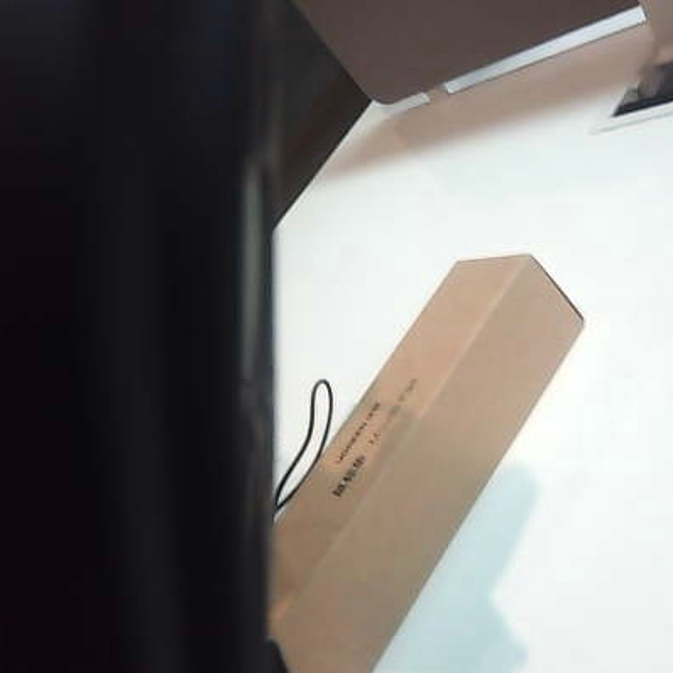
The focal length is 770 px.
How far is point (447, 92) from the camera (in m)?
0.966
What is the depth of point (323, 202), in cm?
103.1
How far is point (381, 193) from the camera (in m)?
0.906
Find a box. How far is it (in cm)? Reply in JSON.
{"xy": [362, 535], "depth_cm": 42.9}
